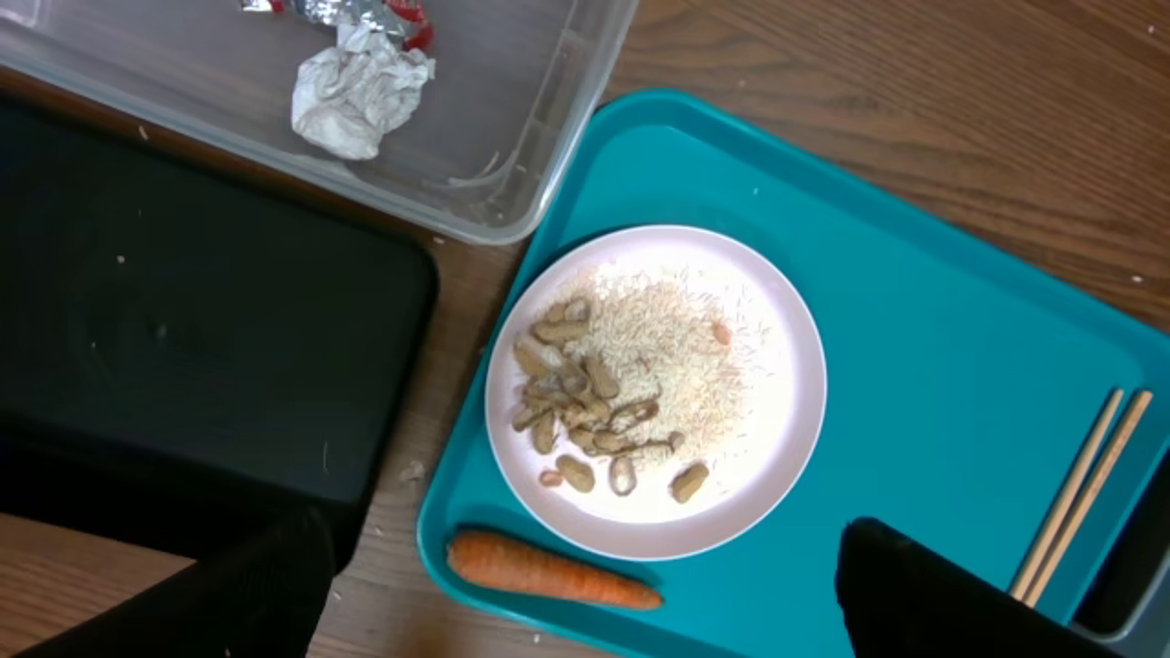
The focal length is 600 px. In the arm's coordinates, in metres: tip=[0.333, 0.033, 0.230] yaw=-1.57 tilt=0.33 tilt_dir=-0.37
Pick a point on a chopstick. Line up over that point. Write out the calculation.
Chopstick: at (1139, 403)
Spot straight below the gripper: (533, 331)
Offset right in the image ≈ 0.380 m
Offset up in the image ≈ -0.050 m
Image right, in the arm's axes = (cos(yaw), sin(yaw)) = (cos(-1.57), sin(-1.57)) = (0.001, -1.000)
Image up, in the arm's axes = (-sin(yaw), cos(yaw)) = (1.000, 0.001)
Move = offset right * image right + offset up * image up = 0.380 * (0.001, -1.000) + (-0.050) * (1.000, 0.001) = (-0.050, -0.380) m
Target = tip + move = (0.333, 0.033) + (-0.050, -0.380) = (0.283, -0.347) m
Length of the move = sqrt((-0.050)^2 + (-0.380)^2) = 0.383 m
Already lined up (within 0.02 m)? 0.383 >= 0.02, so no
